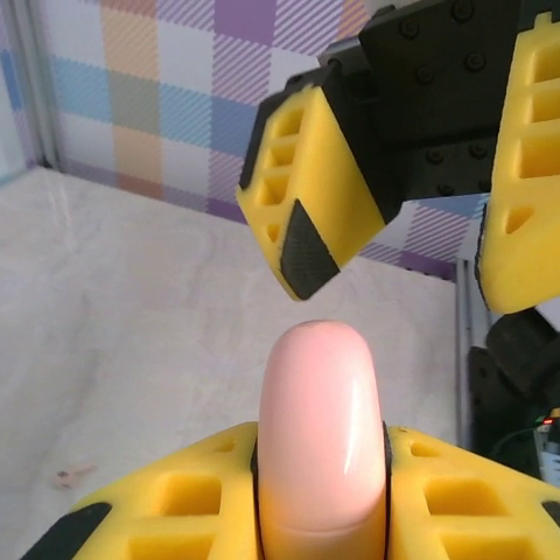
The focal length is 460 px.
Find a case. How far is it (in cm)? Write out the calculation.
Pixel: (320, 432)
Endpoints: (258, 440), (384, 440)
Apparent span = 384 - 258 = 126 px
Real span ≈ 1.9 cm
Distance from the camera = focal length · real span / apparent span = 460 · 1.9 / 126 = 6.9 cm
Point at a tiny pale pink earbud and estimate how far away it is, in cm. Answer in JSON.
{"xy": [69, 475], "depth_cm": 38.0}
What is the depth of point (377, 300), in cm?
64.0
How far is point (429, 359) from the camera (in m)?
0.565
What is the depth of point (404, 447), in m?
0.077
